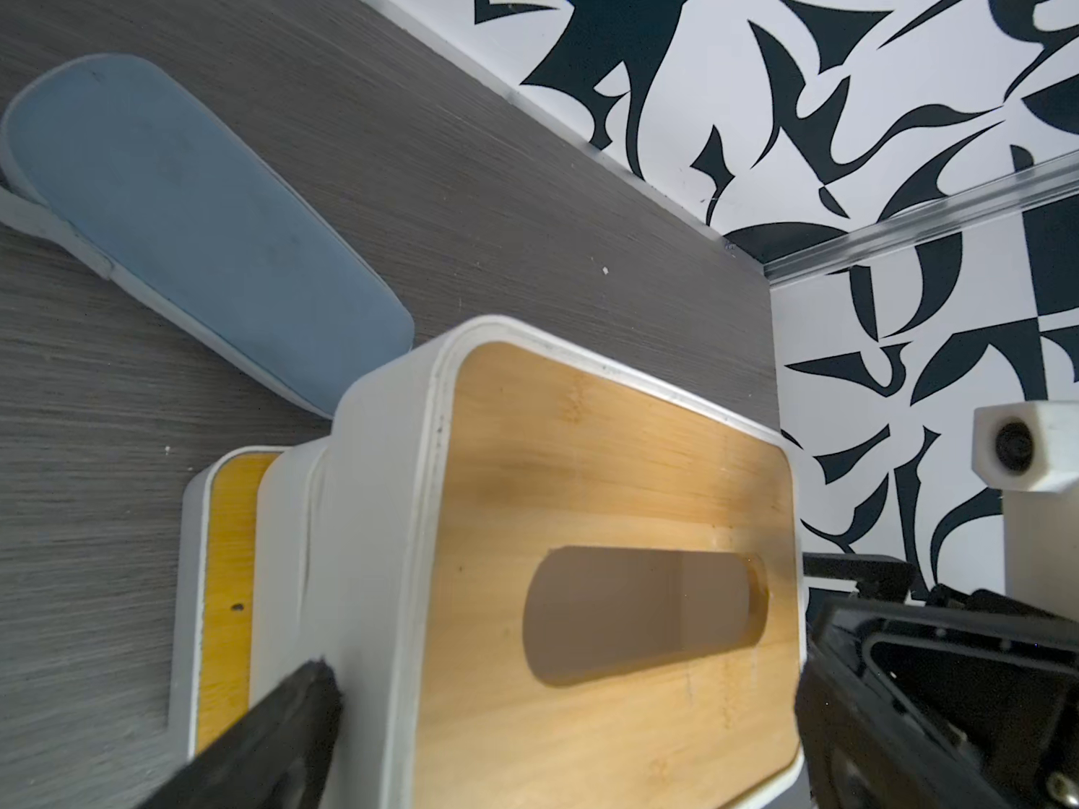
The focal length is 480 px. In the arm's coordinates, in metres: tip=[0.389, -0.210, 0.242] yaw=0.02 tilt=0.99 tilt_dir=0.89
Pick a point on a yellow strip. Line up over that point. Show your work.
Yellow strip: at (225, 639)
Going straight down, the gripper lands at: (530, 681)
Error right in the picture: about -0.032 m
Error up in the picture: about -0.003 m
Picture right, in the arm's axes = (cos(yaw), sin(yaw)) = (cos(0.02), sin(0.02)) = (1.000, 0.020)
Picture up, in the arm's axes = (-sin(yaw), cos(yaw)) = (-0.020, 1.000)
Move = error right * picture right + error up * picture up = -0.032 * (1.000, 0.020) + (-0.003) * (-0.020, 1.000) = (-0.032, -0.004) m
Goal = tip + move = (0.389, -0.210) + (-0.032, -0.004) = (0.357, -0.214) m
Distance to move = sqrt((-0.032)^2 + (-0.004)^2) = 0.032 m
Lined up before the move (within 0.02 m)? 0.032 >= 0.02, so no
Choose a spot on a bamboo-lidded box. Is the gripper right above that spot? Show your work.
Bamboo-lidded box: at (543, 735)
Going straight down, the gripper lands at: (530, 681)
Error right in the picture: about 0.004 m
Error up in the picture: about -0.011 m
Picture right, in the arm's axes = (cos(yaw), sin(yaw)) = (cos(0.02), sin(0.02)) = (1.000, 0.020)
Picture up, in the arm's axes = (-sin(yaw), cos(yaw)) = (-0.020, 1.000)
Move = error right * picture right + error up * picture up = 0.004 * (1.000, 0.020) + (-0.011) * (-0.020, 1.000) = (0.004, -0.011) m
Goal = tip + move = (0.389, -0.210) + (0.004, -0.011) = (0.393, -0.221) m
Distance to move = sqrt(0.004^2 + (-0.011)^2) = 0.012 m
Lined up (within 0.02 m)? 0.012 < 0.02, so yes
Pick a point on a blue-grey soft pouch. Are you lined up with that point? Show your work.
Blue-grey soft pouch: at (149, 191)
Going straight down, the gripper lands at: (530, 681)
Error right in the picture: about -0.072 m
Error up in the picture: about 0.162 m
Picture right, in the arm's axes = (cos(yaw), sin(yaw)) = (cos(0.02), sin(0.02)) = (1.000, 0.020)
Picture up, in the arm's axes = (-sin(yaw), cos(yaw)) = (-0.020, 1.000)
Move = error right * picture right + error up * picture up = -0.072 * (1.000, 0.020) + 0.162 * (-0.020, 1.000) = (-0.075, 0.161) m
Goal = tip + move = (0.389, -0.210) + (-0.075, 0.161) = (0.314, -0.049) m
Distance to move = sqrt((-0.075)^2 + 0.161^2) = 0.178 m
Lined up (within 0.02 m)? 0.178 >= 0.02, so no
